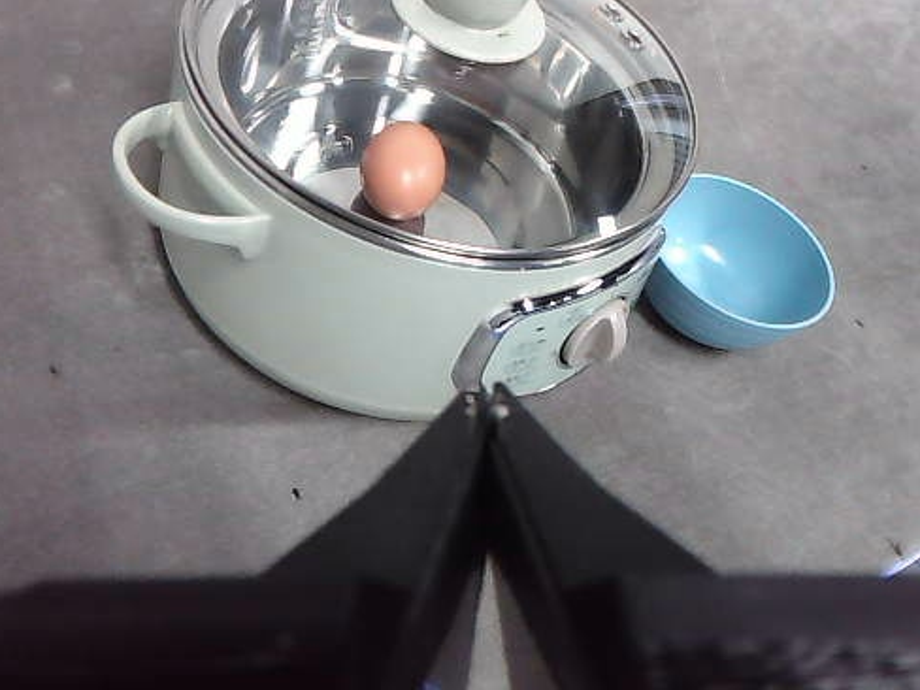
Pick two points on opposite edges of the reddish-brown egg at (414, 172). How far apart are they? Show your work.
True size ≈ 4.2 cm
Edge pixels: (361, 172), (445, 172)
Size in the image = 445 − 361 = 84 px
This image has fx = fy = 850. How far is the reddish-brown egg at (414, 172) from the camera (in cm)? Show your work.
Distance = focal length × true size ÷ size in the image = 850 × 4.2 ÷ 84 = 42.5 cm
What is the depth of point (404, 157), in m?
0.418
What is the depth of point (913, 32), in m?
0.899
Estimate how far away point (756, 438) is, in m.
0.479
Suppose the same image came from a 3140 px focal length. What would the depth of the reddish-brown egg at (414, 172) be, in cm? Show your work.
Distance = focal length × true size ÷ size in the image = 3140 × 4.2 ÷ 84 = 157.0 cm
